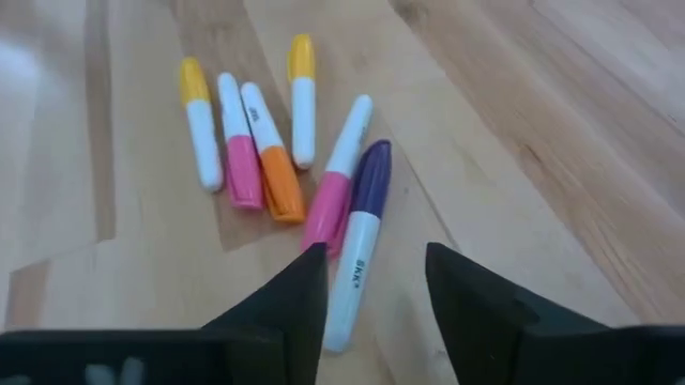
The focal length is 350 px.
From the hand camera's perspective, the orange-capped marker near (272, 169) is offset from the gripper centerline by 0.5in up.
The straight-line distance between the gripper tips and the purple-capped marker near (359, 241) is 0.9in.
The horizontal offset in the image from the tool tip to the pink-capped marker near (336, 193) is 0.5in to the left.
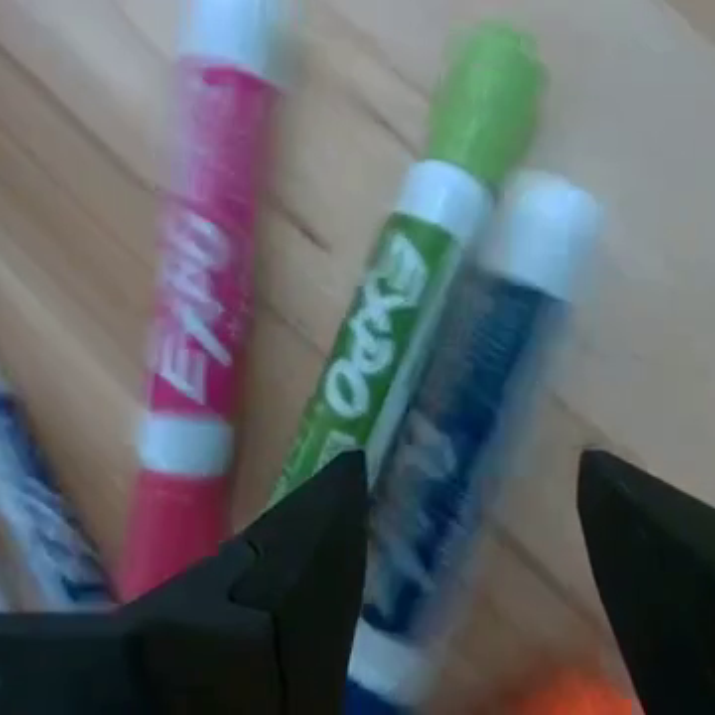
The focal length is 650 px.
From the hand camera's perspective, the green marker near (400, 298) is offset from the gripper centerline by 1.0in up.
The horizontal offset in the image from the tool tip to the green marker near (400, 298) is 0.5in to the left.
